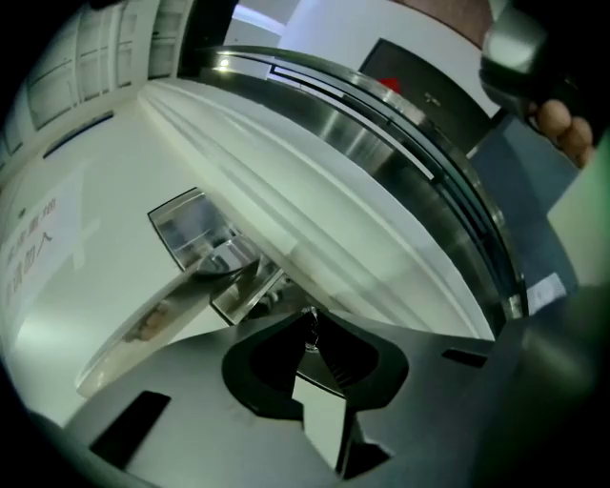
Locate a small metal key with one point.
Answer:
[314, 334]

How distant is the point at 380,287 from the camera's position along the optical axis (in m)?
0.139

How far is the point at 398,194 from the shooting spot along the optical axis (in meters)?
0.306

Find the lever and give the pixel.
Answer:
(162, 315)

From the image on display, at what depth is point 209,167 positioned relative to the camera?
0.141 meters

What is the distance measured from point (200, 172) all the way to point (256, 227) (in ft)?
0.369

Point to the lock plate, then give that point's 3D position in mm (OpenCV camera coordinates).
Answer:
[194,229], at (-108, -12, 117)

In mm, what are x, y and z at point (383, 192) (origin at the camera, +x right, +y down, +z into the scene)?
(175, -114, 301)

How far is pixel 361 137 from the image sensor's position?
0.928 ft

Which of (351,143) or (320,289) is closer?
(320,289)

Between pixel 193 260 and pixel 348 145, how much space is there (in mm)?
375

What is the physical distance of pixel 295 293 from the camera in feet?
0.406

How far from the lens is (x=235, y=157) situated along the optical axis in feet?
0.499

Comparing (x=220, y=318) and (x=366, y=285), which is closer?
(x=220, y=318)

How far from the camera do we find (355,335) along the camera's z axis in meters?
0.063

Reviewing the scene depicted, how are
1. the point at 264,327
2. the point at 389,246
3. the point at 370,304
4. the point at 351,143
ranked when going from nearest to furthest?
the point at 264,327 < the point at 370,304 < the point at 389,246 < the point at 351,143

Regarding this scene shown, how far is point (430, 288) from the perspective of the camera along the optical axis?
0.157 m

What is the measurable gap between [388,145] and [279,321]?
0.384 m

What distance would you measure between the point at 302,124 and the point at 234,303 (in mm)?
423

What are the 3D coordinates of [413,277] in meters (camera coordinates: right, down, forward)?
(0.132, 0.046, 0.155)
